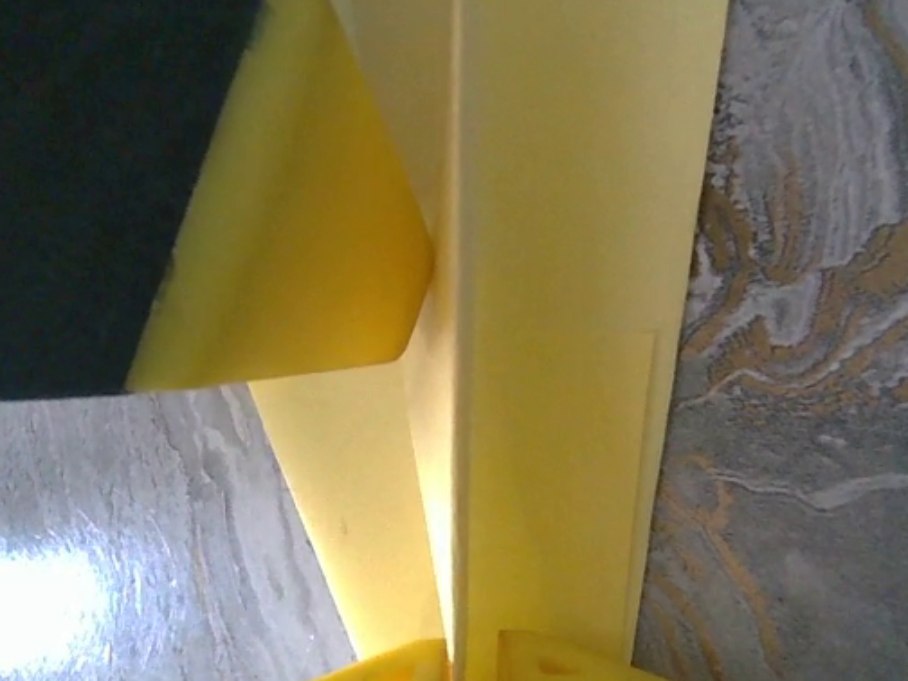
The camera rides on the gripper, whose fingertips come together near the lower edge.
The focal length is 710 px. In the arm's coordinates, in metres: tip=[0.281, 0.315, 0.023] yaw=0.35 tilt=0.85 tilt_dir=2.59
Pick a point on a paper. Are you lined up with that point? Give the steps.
Paper: at (557, 330)
Where the gripper would land, going straight down: (480, 667)
Gap right in the picture ≈ 0.013 m
Gap up in the picture ≈ 0.044 m
Picture right, in the arm's axes = (cos(yaw), sin(yaw)) = (cos(0.35), sin(0.35)) = (0.939, 0.343)
Picture up, in the arm's axes = (-sin(yaw), cos(yaw)) = (-0.343, 0.939)
Move = gap right × picture right + gap up × picture up = 0.013 × (0.939, 0.343) + 0.044 × (-0.343, 0.939) = (-0.003, 0.046) m
Target = tip + move = (0.281, 0.315) + (-0.003, 0.046) = (0.278, 0.361) m
Distance to move = √((-0.003)² + 0.046²) = 0.046 m
Lined up (within 0.02 m)? 0.046 ≥ 0.02, so no
